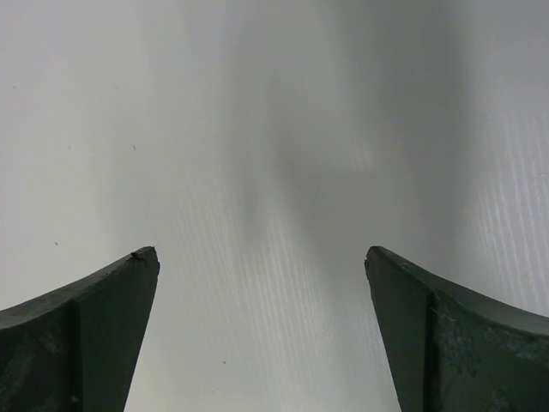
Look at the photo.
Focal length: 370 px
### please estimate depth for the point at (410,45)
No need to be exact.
0.22m.

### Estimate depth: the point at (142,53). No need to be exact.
0.27m.

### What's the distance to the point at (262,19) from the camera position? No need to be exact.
0.24m.

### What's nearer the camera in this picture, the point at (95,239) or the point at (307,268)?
The point at (307,268).

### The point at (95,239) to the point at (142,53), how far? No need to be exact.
0.15m.

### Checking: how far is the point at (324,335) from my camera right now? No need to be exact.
0.26m.

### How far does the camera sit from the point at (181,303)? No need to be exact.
0.29m.

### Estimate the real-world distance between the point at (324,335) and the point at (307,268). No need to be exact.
0.05m.

